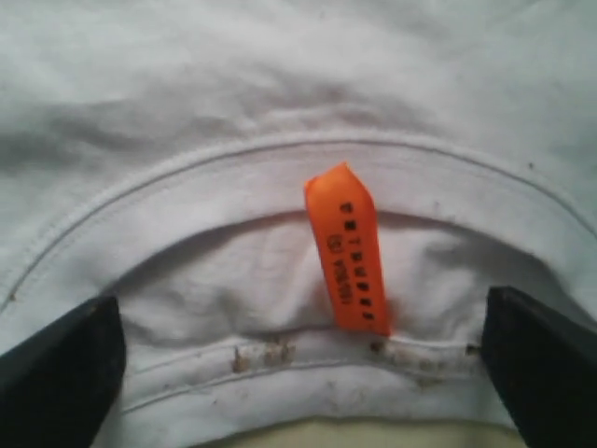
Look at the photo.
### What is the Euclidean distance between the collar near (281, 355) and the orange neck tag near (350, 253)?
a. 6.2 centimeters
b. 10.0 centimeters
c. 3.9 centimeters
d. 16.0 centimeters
c

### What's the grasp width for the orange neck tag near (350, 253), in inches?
0.5 inches.

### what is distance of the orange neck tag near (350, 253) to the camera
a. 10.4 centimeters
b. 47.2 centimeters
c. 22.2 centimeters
a

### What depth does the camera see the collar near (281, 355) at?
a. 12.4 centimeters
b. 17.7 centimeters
a

